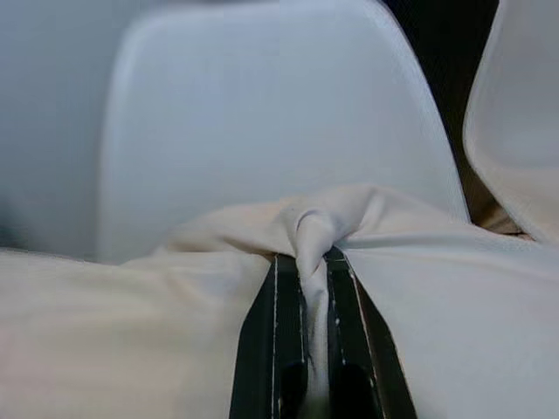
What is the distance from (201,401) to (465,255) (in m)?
0.09

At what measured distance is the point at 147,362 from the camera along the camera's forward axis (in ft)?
0.33

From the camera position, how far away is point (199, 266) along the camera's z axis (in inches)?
4.49

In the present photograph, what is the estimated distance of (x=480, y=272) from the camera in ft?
0.38

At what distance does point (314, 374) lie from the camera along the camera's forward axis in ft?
0.25

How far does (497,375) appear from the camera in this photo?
0.09 metres

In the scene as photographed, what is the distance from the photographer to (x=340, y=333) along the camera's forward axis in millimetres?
73

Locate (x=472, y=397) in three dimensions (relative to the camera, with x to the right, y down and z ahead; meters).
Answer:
(0.046, 0.046, 0.086)

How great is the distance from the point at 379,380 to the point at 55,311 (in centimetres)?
9.9

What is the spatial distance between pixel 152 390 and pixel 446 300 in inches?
3.49

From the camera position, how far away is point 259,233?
0.11 metres

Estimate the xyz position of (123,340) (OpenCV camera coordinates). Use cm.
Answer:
(-4.6, 3.9, 10.3)

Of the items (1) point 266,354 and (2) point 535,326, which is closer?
(1) point 266,354

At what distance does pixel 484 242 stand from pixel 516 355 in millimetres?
40

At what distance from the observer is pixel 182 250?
120mm

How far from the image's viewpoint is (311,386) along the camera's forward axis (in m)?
0.07

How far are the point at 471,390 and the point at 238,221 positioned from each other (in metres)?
0.08

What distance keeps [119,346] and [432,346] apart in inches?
3.49

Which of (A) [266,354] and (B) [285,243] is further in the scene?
(B) [285,243]

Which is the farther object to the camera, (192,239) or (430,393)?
(192,239)

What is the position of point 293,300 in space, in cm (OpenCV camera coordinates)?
(0.2, 2.1, 8.1)
